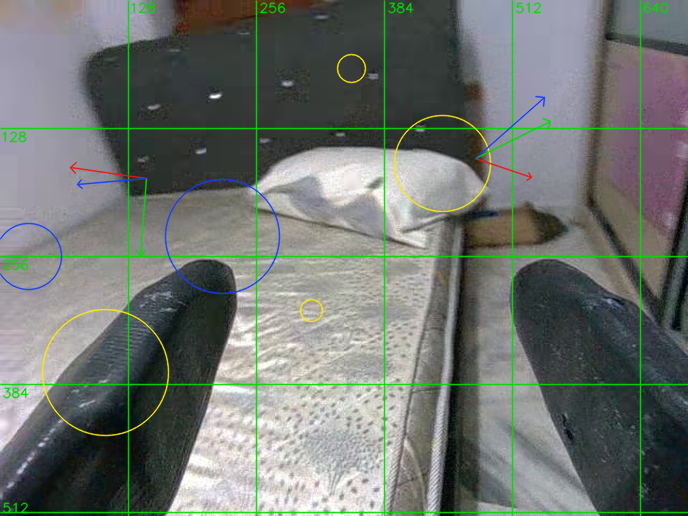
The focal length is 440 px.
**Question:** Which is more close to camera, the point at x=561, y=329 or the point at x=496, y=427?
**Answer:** The point at x=561, y=329 is closer to the camera.

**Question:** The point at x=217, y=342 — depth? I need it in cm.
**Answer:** Close to 9.4cm.

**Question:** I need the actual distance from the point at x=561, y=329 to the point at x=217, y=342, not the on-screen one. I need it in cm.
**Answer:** Close to 6.8cm.

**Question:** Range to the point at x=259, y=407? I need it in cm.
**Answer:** Roughly 63.0cm.

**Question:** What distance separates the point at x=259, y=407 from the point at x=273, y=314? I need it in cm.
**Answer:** roughly 23.6cm

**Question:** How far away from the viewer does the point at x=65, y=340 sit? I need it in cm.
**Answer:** I'd say 87.6cm.

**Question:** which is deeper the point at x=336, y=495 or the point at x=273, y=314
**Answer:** The point at x=273, y=314, by depth.

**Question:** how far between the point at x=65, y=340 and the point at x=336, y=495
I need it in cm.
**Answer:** The distance is about 67.7cm.

